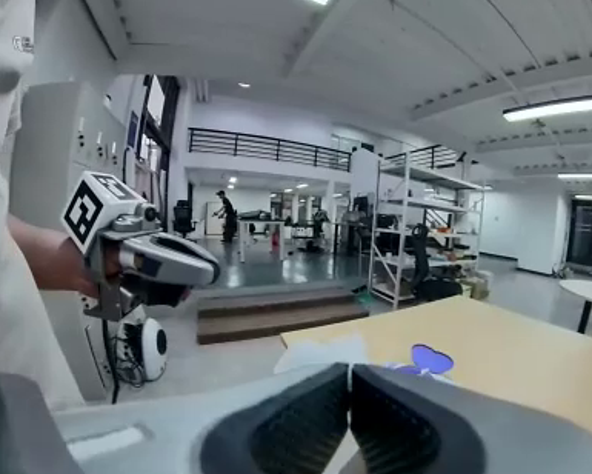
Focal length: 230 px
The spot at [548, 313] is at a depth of 215.4 centimetres.
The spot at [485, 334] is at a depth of 63.5 centimetres.
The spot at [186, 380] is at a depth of 153.1 centimetres.
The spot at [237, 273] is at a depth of 351.8 centimetres.
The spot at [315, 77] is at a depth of 263.5 centimetres.
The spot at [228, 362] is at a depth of 181.1 centimetres.
